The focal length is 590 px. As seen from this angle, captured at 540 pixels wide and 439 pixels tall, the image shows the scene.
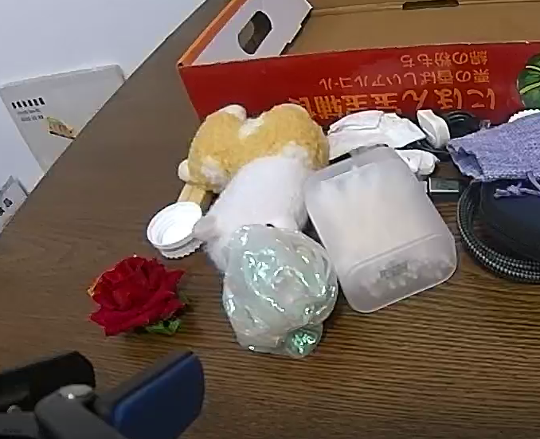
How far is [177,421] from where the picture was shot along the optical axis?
4.74 inches

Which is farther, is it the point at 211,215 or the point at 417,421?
the point at 211,215

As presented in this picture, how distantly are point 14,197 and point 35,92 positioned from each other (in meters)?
0.42

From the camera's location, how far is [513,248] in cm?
29.4

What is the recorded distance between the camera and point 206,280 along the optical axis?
0.38 metres

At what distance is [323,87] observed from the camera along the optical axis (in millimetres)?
425

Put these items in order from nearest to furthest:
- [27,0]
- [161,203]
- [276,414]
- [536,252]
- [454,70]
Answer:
[536,252] → [276,414] → [454,70] → [161,203] → [27,0]

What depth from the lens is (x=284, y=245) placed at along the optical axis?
11.68 inches

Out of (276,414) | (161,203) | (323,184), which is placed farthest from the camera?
(161,203)

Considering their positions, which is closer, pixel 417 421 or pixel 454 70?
pixel 417 421

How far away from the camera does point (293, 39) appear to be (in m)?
0.59

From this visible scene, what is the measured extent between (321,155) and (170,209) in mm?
117

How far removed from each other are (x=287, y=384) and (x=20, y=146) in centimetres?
137.9

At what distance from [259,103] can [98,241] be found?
0.540ft

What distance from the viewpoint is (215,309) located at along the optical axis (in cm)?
35.9

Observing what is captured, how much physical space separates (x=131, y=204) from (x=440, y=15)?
13.73 inches

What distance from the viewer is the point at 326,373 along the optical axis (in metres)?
0.30

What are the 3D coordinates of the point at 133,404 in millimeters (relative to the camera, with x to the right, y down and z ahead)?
(-26, 33, 103)

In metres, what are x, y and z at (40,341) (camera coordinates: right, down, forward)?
(-0.164, 0.083, 0.389)

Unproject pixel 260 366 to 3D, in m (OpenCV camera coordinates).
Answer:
(-0.007, 0.080, 0.318)

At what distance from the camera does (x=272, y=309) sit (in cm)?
28.7

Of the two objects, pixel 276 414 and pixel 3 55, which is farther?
pixel 3 55

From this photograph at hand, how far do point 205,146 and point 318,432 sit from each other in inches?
8.31
